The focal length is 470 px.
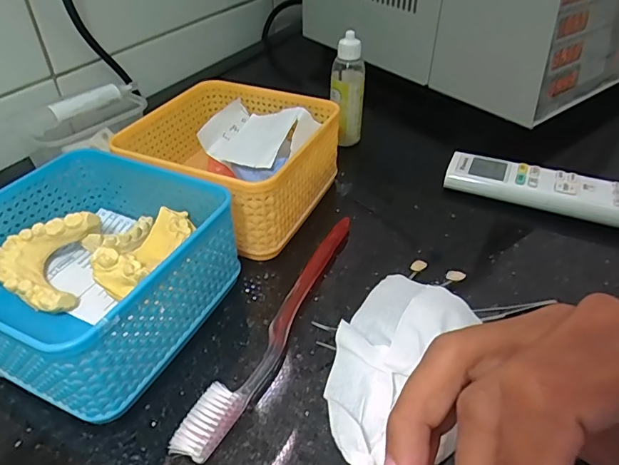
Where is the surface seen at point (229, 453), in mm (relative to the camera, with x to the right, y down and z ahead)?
(-37, 104, 218)

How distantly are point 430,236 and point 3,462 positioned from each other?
27.7cm

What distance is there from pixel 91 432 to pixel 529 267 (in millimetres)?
277

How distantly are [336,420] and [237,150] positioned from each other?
208 mm

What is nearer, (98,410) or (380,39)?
(98,410)

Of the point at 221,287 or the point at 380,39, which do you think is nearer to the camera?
the point at 221,287

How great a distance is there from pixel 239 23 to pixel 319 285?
541 mm

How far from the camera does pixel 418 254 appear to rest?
1.055ft

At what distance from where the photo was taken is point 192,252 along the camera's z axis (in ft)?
0.81

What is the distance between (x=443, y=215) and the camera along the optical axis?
14.06 inches

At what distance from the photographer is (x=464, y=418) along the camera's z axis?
0.13 m

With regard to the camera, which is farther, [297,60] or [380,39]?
[297,60]

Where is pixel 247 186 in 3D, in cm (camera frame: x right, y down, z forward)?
(-3.7, -2.7, 27.7)

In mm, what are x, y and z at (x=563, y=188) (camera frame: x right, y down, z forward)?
(208, -36, 381)

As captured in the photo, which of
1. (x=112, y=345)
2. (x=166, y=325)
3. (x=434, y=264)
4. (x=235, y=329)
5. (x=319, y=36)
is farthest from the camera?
(x=319, y=36)

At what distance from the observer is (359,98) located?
1.464 feet

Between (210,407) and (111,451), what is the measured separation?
49mm

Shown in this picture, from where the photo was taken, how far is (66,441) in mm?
222

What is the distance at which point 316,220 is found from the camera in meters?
0.36

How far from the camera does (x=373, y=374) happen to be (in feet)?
0.76

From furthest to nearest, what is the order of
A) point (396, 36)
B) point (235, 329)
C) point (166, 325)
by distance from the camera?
point (396, 36) → point (235, 329) → point (166, 325)

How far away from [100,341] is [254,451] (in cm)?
8.7

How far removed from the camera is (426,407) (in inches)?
5.64
